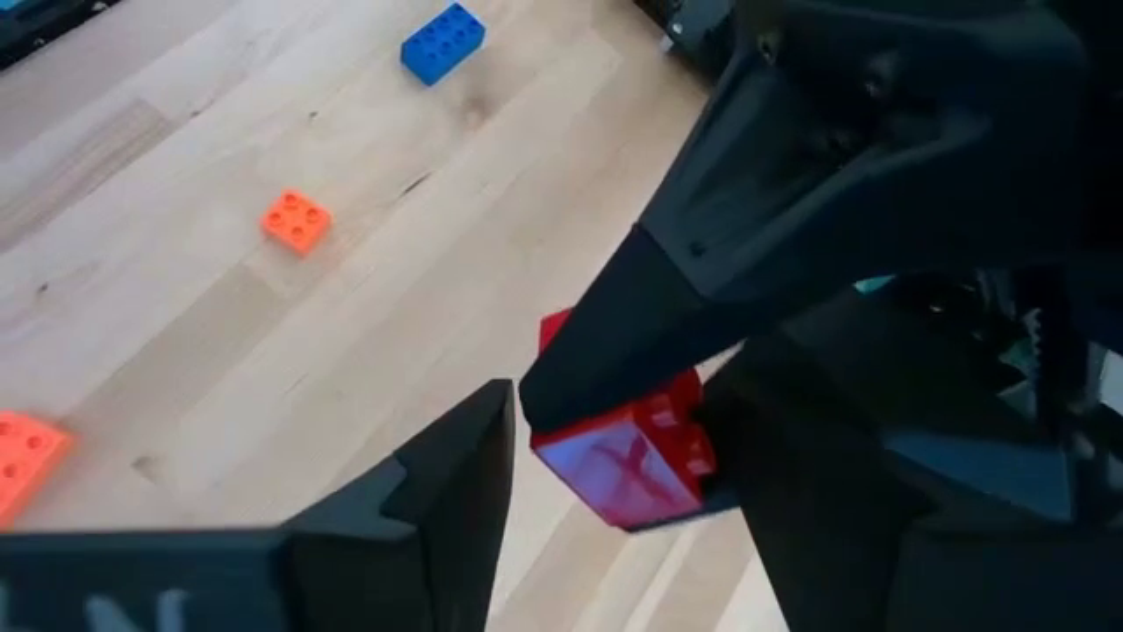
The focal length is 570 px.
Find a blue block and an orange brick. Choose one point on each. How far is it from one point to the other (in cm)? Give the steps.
Blue block: at (439, 46), depth ≈ 44.1 cm
Orange brick: at (293, 220), depth ≈ 37.7 cm
Gap across the image ≈ 16.8 cm
Depth gap = 44.1 − 37.7 = 6.4 cm
Distance = √(gap across the image² + depth gap²) = √(16.8² + 6.4²) = 18.0 cm
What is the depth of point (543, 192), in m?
0.460
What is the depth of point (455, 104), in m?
0.456
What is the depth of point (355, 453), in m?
0.372
